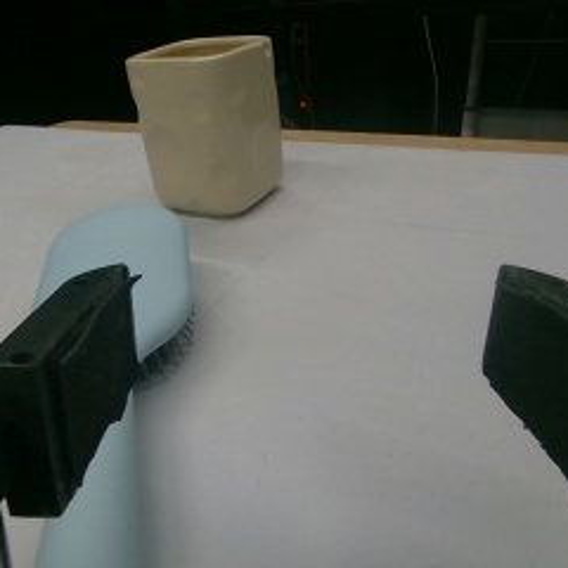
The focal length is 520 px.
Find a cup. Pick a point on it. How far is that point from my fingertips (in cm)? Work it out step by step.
Where the fingertips would meet: at (309, 323), depth ≈ 11.2 cm
Cup: at (202, 79), depth ≈ 30.8 cm
Forward = object depth − fingertip depth = 30.8 − 11.2 = 19.6 cm
Right of the fingertips ≈ -4.8 cm
Down from the fingertips ≈ -13.2 cm
Total distance = √(forward² + right² + down²) = √(19.6² + (-4.8)² + (-13.2)²) = 24.1 cm
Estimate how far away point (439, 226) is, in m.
0.323
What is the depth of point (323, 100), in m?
1.720
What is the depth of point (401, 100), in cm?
161.0
